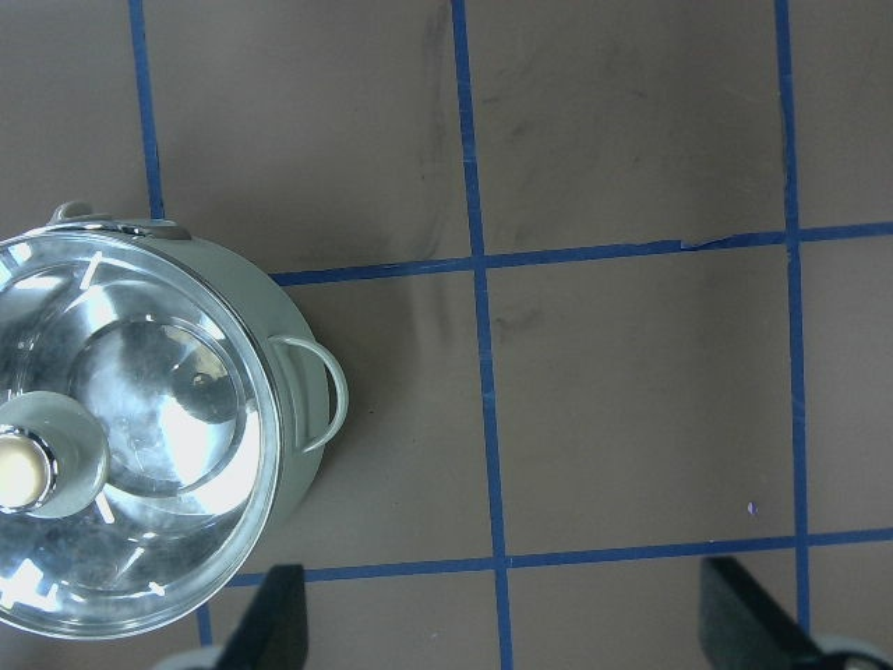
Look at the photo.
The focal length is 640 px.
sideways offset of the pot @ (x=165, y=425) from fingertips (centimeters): 22 to the left
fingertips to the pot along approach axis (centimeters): 30
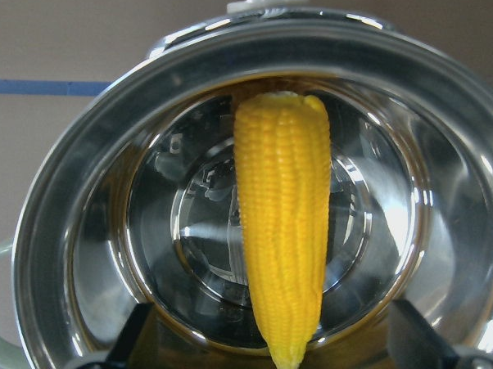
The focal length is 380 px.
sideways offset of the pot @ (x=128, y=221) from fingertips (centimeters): 8 to the left
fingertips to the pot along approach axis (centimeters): 8
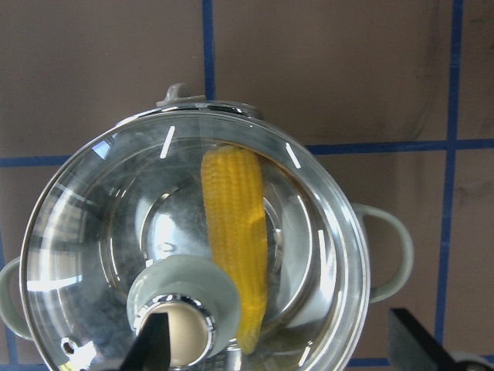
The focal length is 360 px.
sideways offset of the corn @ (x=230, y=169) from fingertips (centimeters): 3 to the left
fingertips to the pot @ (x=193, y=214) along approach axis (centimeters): 18
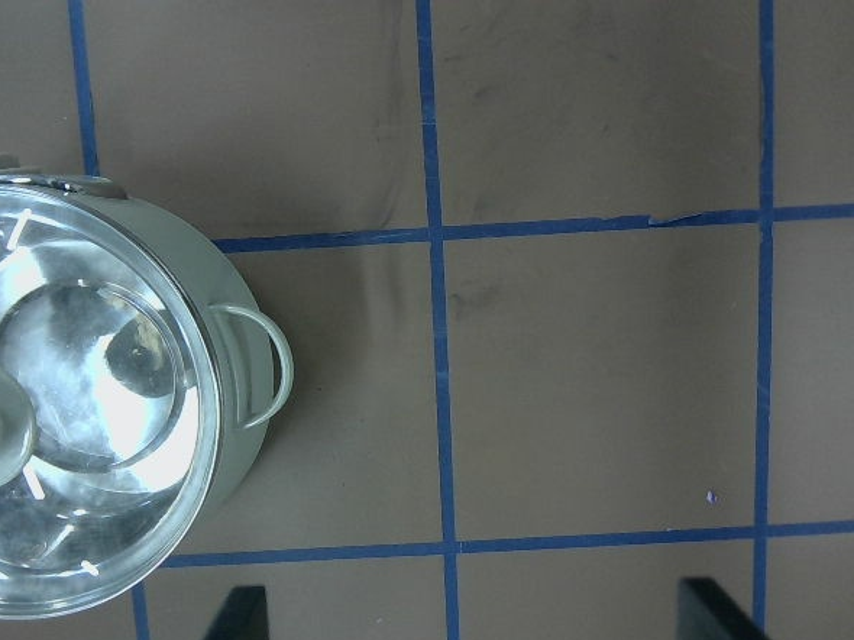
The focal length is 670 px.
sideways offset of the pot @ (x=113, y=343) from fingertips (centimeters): 22 to the left
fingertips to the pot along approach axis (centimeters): 29
